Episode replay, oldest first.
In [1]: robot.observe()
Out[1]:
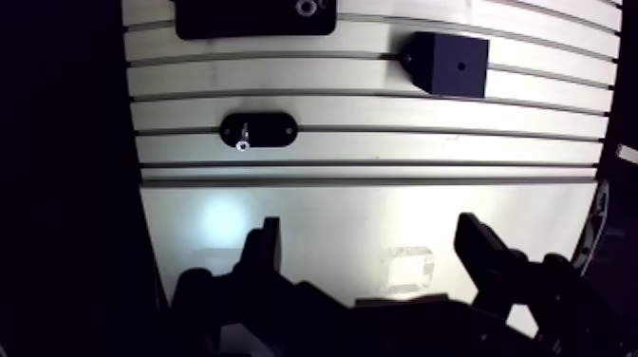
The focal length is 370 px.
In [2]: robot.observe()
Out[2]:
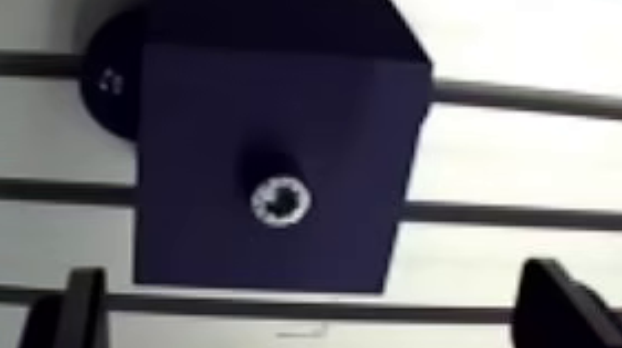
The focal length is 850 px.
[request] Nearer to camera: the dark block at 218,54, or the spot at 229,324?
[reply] dark block at 218,54
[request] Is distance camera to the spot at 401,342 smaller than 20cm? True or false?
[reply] False
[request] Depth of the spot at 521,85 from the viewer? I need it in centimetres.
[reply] 30.2
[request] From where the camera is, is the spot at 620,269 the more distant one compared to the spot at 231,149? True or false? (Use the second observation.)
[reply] True
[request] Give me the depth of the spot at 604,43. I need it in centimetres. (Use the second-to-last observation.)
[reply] 42.9
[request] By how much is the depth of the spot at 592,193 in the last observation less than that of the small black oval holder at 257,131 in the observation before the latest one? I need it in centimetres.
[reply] 13.5
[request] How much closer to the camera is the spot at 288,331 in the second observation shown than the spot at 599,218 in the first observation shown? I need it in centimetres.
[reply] 19.4
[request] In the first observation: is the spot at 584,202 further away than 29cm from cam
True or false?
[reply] True
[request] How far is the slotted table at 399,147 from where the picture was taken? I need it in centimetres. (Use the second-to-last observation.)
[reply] 50.2
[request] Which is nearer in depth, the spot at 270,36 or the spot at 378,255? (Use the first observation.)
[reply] spot at 270,36
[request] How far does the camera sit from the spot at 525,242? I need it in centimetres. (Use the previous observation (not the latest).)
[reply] 57.5
